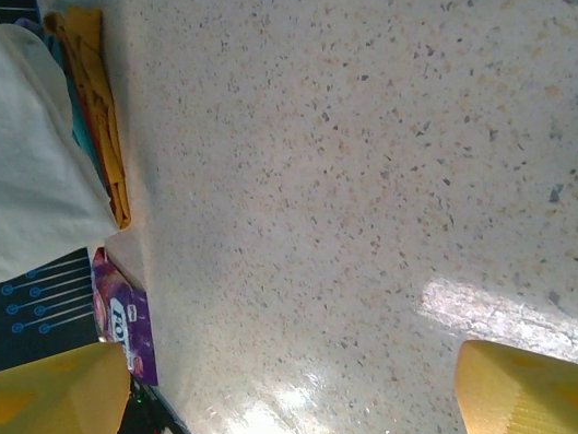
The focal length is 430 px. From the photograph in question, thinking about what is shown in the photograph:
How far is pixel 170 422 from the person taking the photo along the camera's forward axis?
52.1 centimetres

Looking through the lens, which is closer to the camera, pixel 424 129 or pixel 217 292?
pixel 424 129

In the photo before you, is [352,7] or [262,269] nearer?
[352,7]

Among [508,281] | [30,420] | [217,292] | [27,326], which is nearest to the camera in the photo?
[30,420]

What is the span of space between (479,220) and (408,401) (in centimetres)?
9.4

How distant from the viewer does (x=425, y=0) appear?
13.8 centimetres

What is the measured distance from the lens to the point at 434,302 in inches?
6.51

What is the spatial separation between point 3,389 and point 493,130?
5.42 inches

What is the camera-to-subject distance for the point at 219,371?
36.1cm

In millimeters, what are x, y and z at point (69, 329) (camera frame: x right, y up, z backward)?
(-406, -208, -788)

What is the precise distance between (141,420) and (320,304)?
435 millimetres

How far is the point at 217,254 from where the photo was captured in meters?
0.311

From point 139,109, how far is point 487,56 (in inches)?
12.50

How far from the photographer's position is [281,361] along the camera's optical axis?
0.272 meters

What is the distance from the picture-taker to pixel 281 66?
20.4cm

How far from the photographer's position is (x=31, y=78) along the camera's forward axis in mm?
319

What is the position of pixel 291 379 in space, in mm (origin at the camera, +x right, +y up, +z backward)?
(1, -101, -268)

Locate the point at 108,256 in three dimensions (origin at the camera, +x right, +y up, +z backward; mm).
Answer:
(-252, -55, -596)

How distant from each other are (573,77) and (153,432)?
59.6cm

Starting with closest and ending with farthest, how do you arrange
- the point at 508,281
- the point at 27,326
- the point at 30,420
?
the point at 30,420, the point at 508,281, the point at 27,326

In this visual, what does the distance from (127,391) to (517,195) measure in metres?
0.120

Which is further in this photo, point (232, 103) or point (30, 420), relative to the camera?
point (232, 103)

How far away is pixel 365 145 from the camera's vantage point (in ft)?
0.571
